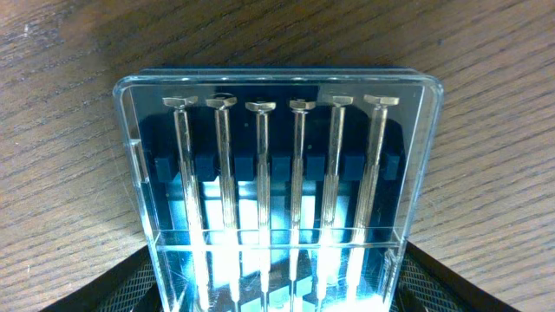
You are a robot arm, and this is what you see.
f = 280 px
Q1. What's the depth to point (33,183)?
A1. 3.3 in

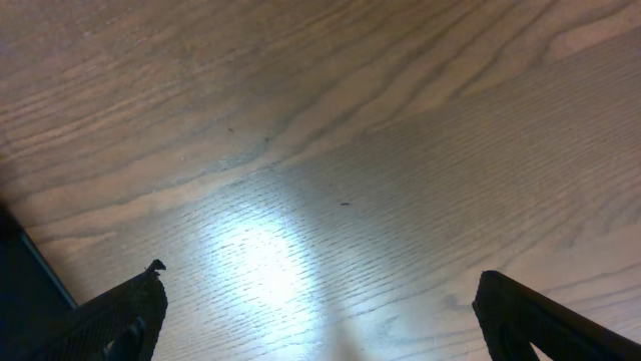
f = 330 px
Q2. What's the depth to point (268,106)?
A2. 9.4 in

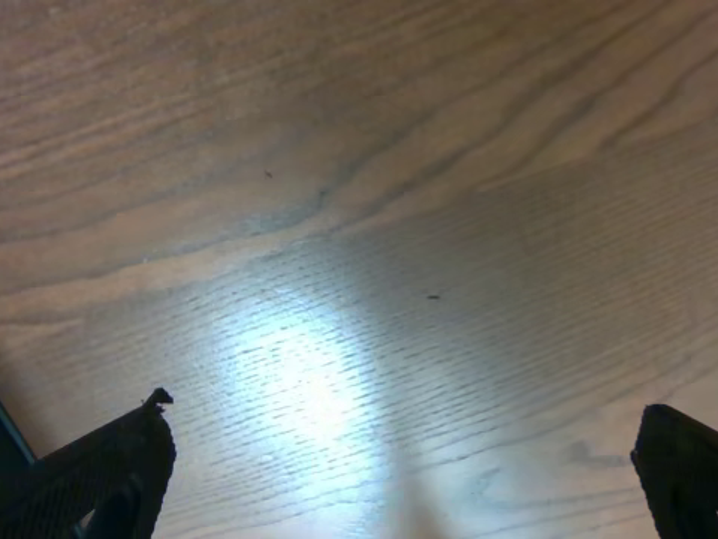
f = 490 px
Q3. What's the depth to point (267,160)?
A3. 9.4 in

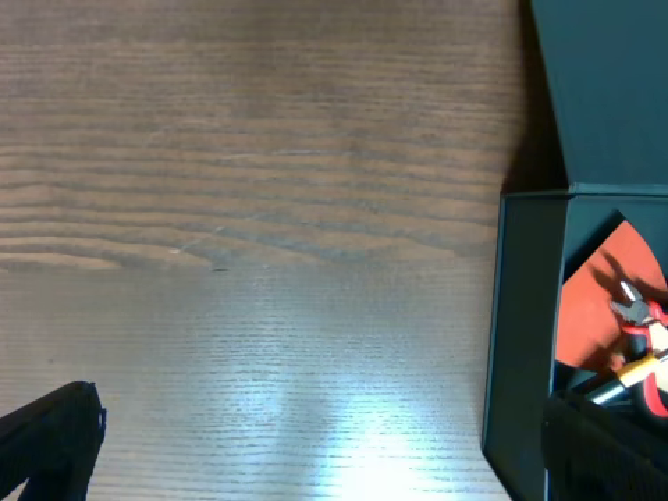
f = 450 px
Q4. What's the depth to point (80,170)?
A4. 11.2 in

